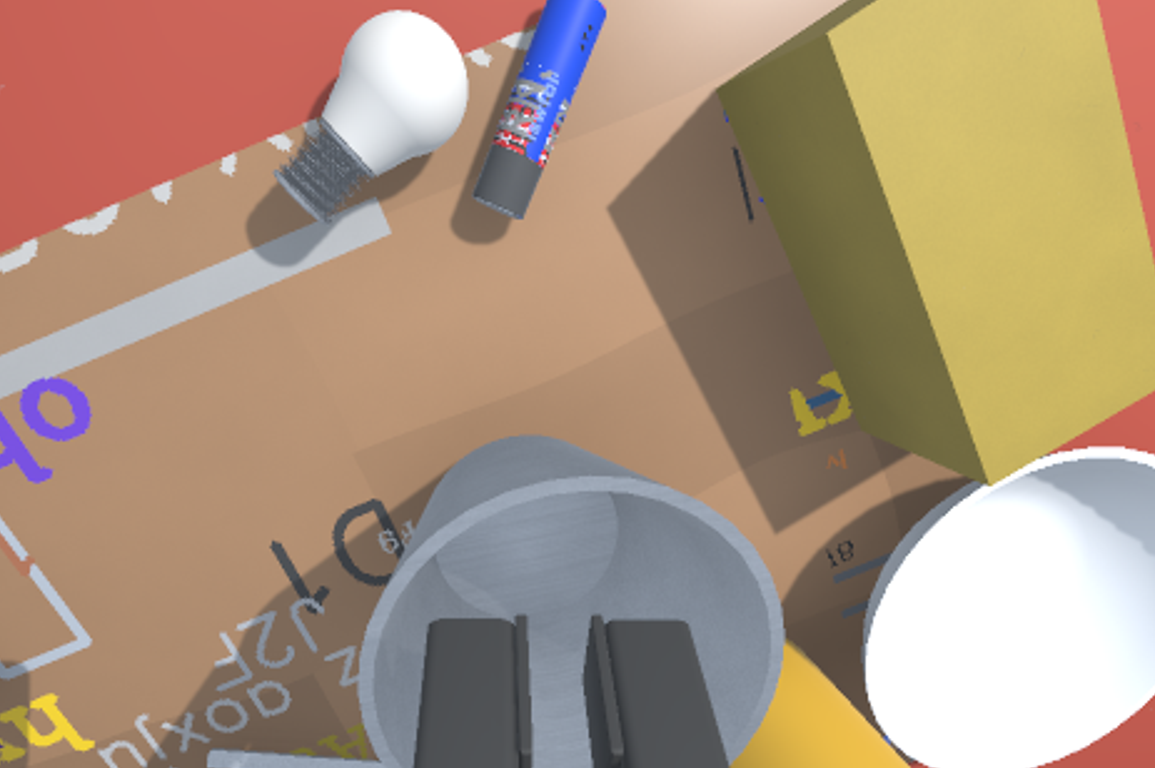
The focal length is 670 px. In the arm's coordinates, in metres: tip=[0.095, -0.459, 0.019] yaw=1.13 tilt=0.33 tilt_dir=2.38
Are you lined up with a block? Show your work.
Block: pixel (964, 195)
Spot straight below the gripper: (493, 458)
Gap right in the picture ≈ 0.094 m
Gap up in the picture ≈ 0.071 m
Picture right, in the arm's axes = (cos(yaw), sin(yaw)) = (cos(1.13), sin(1.13)) = (0.427, 0.904)
Picture up, in the arm's axes = (-sin(yaw), cos(yaw)) = (-0.904, 0.427)
Move = gap right * picture right + gap up * picture up = 0.094 * (0.427, 0.904) + 0.071 * (-0.904, 0.427) = (-0.024, 0.115) m
New position = tip + move = (0.095, -0.459) + (-0.024, 0.115) = (0.071, -0.344) m
Length of the move = sqrt((-0.024)^2 + 0.115^2) = 0.117 m
Lined up (within 0.02 m)? 0.117 >= 0.02, so no
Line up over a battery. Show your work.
Battery: pixel (540, 98)
Spot straight below the gripper: (493, 458)
Gap right in the picture ≈ 0.010 m
Gap up in the picture ≈ 0.093 m
Picture right, in the arm's axes = (cos(yaw), sin(yaw)) = (cos(1.13), sin(1.13)) = (0.427, 0.904)
Picture up, in the arm's axes = (-sin(yaw), cos(yaw)) = (-0.904, 0.427)
Move = gap right * picture right + gap up * picture up = 0.010 * (0.427, 0.904) + 0.093 * (-0.904, 0.427) = (-0.080, 0.049) m
New position = tip + move = (0.095, -0.459) + (-0.080, 0.049) = (0.015, -0.410) m
Length of the move = sqrt((-0.080)^2 + 0.049^2) = 0.094 m
Lined up before the move (within 0.02 m)? 0.094 >= 0.02, so no
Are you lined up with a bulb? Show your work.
Bulb: pixel (380, 108)
Spot straight below the gripper: (493, 458)
Gap right in the picture ≈ -0.027 m
Gap up in the picture ≈ 0.088 m
Picture right, in the arm's axes = (cos(yaw), sin(yaw)) = (cos(1.13), sin(1.13)) = (0.427, 0.904)
Picture up, in the arm's axes = (-sin(yaw), cos(yaw)) = (-0.904, 0.427)
Move = gap right * picture right + gap up * picture up = -0.027 * (0.427, 0.904) + 0.088 * (-0.904, 0.427) = (-0.091, 0.013) m
New position = tip + move = (0.095, -0.459) + (-0.091, 0.013) = (0.004, -0.446) m
Length of the move = sqrt((-0.091)^2 + 0.013^2) = 0.092 m
Lined up (within 0.02 m)? 0.092 >= 0.02, so no
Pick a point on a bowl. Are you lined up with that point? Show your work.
Bowl: pixel (1039, 609)
Spot straight below the gripper: (493, 458)
Gap right in the picture ≈ 0.197 m
Gap up in the picture ≈ -0.063 m
Picture right, in the arm's axes = (cos(yaw), sin(yaw)) = (cos(1.13), sin(1.13)) = (0.427, 0.904)
Picture up, in the arm's axes = (-sin(yaw), cos(yaw)) = (-0.904, 0.427)
Move = gap right * picture right + gap up * picture up = 0.197 * (0.427, 0.904) + (-0.063) * (-0.904, 0.427) = (0.141, 0.151) m
New position = tip + move = (0.095, -0.459) + (0.141, 0.151) = (0.236, -0.308) m
Length of the move = sqrt(0.141^2 + 0.151^2) = 0.207 m
Lined up (within 0.02 m)? 0.207 >= 0.02, so no
